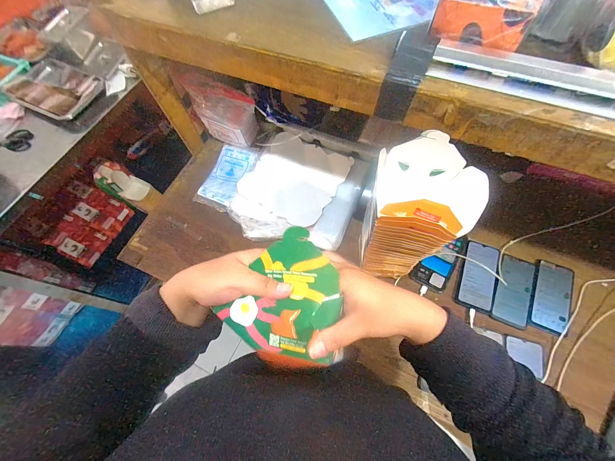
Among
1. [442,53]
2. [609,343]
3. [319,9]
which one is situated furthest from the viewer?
[609,343]

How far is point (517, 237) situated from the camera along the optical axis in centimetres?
64.7

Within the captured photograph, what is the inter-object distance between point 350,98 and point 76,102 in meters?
0.926

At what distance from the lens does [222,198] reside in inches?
28.97

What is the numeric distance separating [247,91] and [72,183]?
119.2cm

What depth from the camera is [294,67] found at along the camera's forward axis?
15.98 inches

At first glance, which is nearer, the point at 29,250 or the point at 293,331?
the point at 293,331

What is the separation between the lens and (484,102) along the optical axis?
0.336 m

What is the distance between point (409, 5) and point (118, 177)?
1.323 meters

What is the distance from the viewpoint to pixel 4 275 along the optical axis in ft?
3.242

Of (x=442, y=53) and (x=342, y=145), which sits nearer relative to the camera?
(x=442, y=53)

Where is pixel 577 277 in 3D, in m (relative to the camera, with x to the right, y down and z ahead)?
(0.605, 0.106, 0.606)

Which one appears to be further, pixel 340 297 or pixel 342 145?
pixel 342 145

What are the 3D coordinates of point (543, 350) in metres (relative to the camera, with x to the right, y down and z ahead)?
(0.483, 0.245, 0.553)

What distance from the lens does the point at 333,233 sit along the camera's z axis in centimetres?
68.3

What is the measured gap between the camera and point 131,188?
4.365ft

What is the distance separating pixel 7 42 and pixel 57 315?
1.056 meters

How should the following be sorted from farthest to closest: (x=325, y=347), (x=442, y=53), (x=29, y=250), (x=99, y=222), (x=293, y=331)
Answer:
(x=99, y=222), (x=29, y=250), (x=442, y=53), (x=293, y=331), (x=325, y=347)

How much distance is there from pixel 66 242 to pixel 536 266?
177.9 centimetres

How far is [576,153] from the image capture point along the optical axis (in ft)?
1.099

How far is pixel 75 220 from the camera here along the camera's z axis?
1295 mm

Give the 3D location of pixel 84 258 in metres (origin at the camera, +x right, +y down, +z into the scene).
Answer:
(-1.069, 0.136, 1.294)

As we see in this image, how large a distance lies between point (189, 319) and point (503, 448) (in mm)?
326
